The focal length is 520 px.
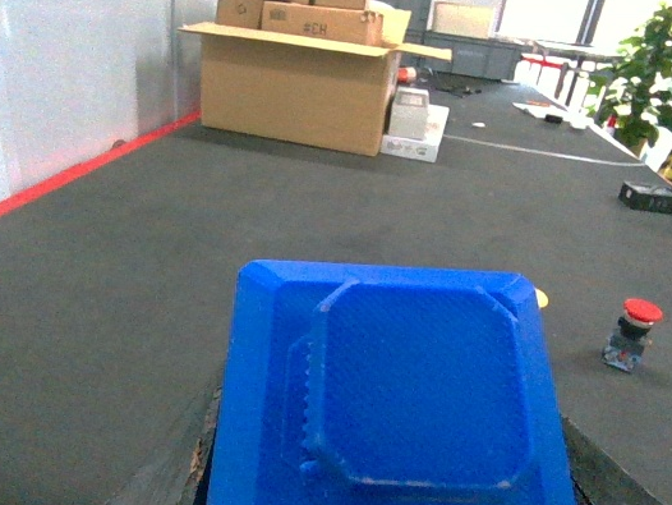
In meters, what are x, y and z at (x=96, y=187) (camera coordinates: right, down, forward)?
(-0.430, -0.117, 0.917)

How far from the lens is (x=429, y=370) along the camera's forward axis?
67 millimetres

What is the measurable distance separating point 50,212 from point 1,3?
320mm

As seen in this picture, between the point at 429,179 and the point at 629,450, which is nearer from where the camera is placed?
the point at 629,450

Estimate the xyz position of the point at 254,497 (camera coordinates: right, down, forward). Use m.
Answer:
(-0.010, 0.029, 0.061)

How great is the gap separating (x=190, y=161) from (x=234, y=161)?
9.3 cm

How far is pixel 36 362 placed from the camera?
19.66 inches

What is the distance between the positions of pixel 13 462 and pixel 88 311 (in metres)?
0.211

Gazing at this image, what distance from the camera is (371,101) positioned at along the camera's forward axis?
1219 millimetres

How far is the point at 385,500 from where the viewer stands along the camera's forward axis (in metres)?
0.062

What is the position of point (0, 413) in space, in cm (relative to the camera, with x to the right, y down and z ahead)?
(-29.4, 14.1, 43.9)

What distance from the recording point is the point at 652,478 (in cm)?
46.5

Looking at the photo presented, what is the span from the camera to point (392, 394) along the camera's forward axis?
0.065 meters

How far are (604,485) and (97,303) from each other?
618 millimetres

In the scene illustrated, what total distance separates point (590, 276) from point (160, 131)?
101.0 cm

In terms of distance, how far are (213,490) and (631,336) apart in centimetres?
63.4

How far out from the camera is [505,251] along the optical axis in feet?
2.890

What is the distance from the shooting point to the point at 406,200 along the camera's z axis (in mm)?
1042

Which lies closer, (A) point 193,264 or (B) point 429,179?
(A) point 193,264

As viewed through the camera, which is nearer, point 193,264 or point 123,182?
point 193,264

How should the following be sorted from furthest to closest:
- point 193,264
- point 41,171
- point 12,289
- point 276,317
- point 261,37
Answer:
1. point 261,37
2. point 41,171
3. point 193,264
4. point 12,289
5. point 276,317

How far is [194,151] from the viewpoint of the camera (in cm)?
115.5

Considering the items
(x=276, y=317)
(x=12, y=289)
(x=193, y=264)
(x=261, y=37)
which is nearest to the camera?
(x=276, y=317)
